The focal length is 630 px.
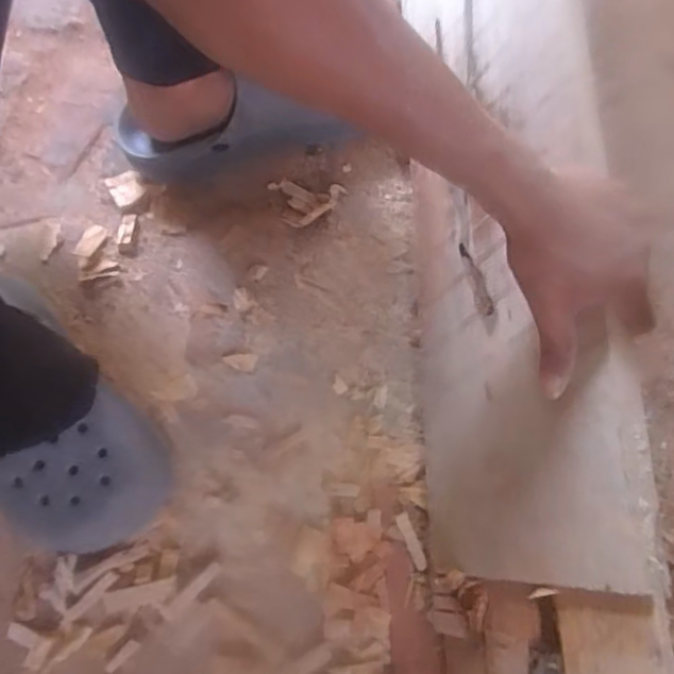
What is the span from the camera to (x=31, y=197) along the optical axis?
0.658 meters

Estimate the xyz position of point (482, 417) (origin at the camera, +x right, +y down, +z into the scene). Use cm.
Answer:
(11.2, 5.9, 46.8)

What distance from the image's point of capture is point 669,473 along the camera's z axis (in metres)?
0.497

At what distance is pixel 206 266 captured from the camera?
1.949ft

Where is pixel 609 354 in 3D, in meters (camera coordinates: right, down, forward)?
(0.174, 0.011, 0.376)

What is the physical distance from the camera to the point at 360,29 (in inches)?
11.75

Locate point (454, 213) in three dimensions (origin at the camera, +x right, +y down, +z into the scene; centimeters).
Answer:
(9.9, -10.4, 50.3)

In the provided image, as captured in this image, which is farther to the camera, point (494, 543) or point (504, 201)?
point (494, 543)

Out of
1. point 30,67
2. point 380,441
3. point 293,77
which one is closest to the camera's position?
point 293,77

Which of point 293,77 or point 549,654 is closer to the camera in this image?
point 293,77

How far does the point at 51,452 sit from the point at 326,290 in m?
0.243

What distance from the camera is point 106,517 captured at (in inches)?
20.68

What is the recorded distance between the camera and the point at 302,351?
56.9cm

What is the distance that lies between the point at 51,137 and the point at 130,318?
0.695 feet

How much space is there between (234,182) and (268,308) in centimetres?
13.5

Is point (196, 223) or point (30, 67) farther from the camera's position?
point (30, 67)

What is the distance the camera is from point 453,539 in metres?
0.478

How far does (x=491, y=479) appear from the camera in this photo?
1.491ft

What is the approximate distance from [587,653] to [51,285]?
1.746 feet

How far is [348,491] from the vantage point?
0.535 metres

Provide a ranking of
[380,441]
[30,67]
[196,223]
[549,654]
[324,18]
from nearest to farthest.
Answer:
[324,18] → [549,654] → [380,441] → [196,223] → [30,67]

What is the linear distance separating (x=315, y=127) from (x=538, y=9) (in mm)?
226

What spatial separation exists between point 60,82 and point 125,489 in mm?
424
